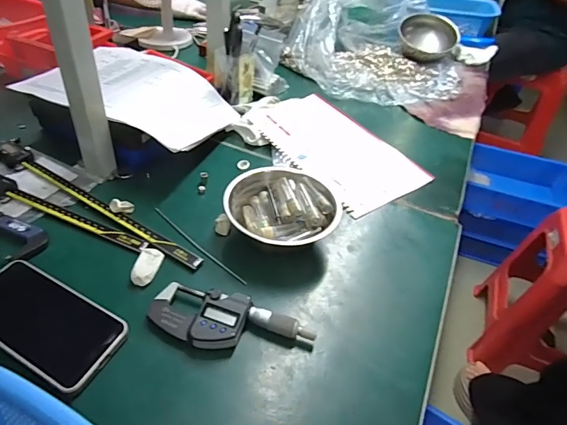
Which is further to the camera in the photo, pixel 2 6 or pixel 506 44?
pixel 506 44

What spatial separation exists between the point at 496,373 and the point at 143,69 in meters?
1.226

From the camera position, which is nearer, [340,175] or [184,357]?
[184,357]

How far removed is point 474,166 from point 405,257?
54.93 inches

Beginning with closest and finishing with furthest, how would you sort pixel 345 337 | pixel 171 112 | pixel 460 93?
pixel 345 337 < pixel 171 112 < pixel 460 93

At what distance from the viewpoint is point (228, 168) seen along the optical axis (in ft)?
1.842

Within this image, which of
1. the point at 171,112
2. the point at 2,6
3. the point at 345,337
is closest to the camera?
the point at 345,337

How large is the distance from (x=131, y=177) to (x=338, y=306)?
0.322 meters

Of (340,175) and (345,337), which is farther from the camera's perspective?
(340,175)

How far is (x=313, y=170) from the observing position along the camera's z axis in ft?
1.871

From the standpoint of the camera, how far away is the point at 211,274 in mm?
429

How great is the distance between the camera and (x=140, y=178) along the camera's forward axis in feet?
1.718

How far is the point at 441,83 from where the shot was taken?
88.3 cm

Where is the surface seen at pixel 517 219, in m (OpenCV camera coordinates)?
(0.783, 0.019, 1.441)

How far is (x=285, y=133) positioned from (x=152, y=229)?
0.918ft

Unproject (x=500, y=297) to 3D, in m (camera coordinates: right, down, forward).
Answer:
(0.660, 0.260, 1.315)

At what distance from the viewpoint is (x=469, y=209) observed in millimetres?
1511

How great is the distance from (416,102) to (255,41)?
342mm

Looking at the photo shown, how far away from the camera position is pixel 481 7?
1.183m

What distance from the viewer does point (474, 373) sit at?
1165 mm

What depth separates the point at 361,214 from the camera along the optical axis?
1.700 feet

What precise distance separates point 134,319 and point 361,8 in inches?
38.26

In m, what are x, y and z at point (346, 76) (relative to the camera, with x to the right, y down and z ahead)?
(0.121, -0.269, 0.786)
